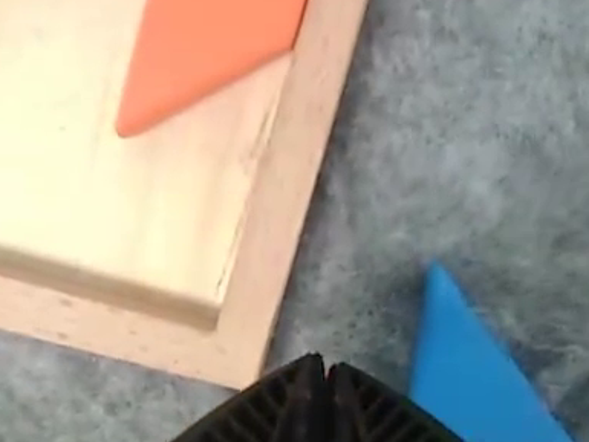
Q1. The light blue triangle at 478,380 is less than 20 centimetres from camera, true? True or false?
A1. true

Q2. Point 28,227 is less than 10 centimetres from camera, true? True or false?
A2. false

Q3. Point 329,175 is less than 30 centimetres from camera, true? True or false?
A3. true

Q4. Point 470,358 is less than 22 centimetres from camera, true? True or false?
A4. true

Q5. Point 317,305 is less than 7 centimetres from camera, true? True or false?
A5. false

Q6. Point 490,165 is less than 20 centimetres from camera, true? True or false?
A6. true

